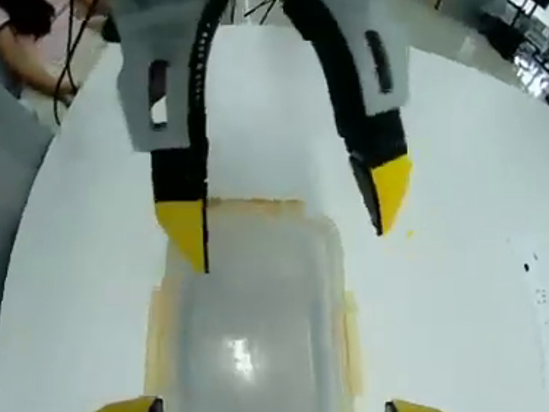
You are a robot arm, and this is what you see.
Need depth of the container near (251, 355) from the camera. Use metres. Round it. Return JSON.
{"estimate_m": 0.21}
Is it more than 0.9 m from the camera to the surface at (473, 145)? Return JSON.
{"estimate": false}
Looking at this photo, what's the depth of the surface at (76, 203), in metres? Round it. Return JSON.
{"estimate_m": 0.27}
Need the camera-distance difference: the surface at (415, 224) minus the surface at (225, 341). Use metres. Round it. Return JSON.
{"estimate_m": 0.08}
